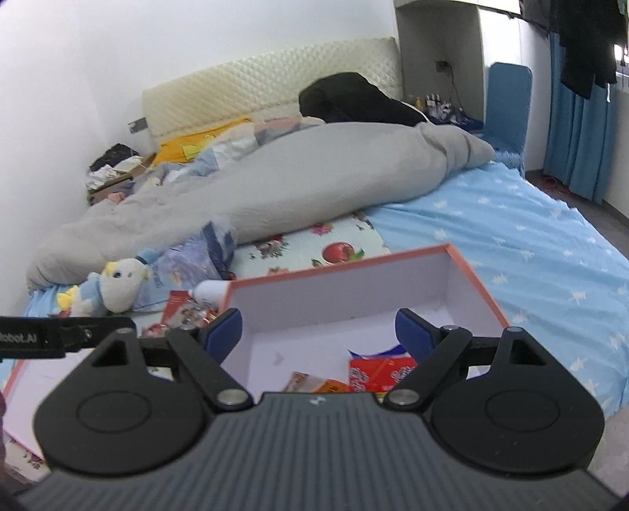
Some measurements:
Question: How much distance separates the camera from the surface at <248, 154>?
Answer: 1.03m

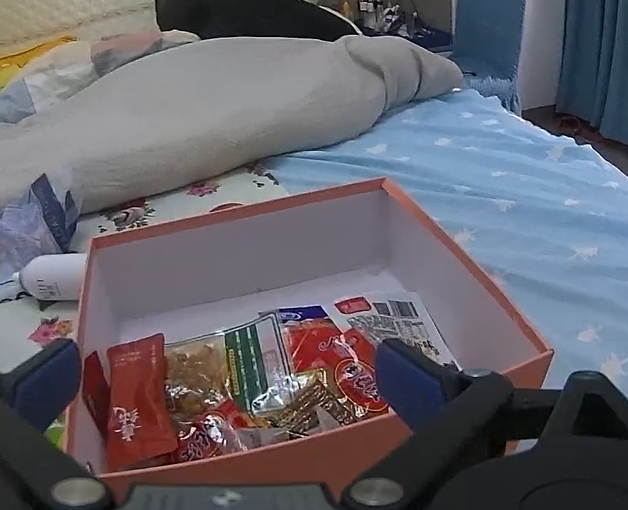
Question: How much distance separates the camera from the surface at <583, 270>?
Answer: 0.57m

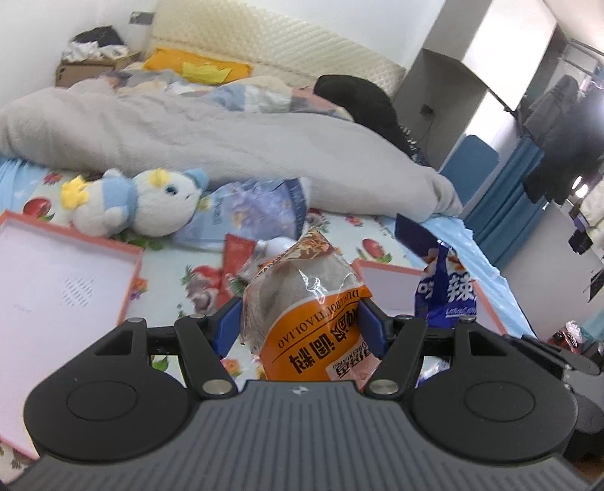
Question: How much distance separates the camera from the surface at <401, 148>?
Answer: 1.23m

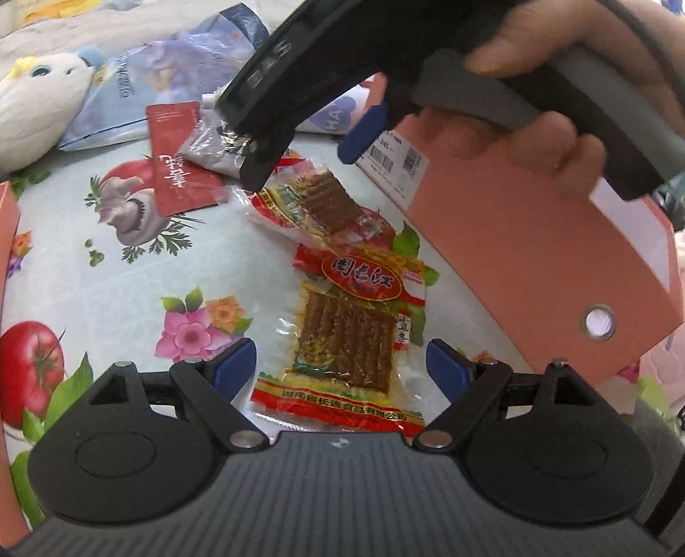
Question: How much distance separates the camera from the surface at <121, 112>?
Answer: 0.23m

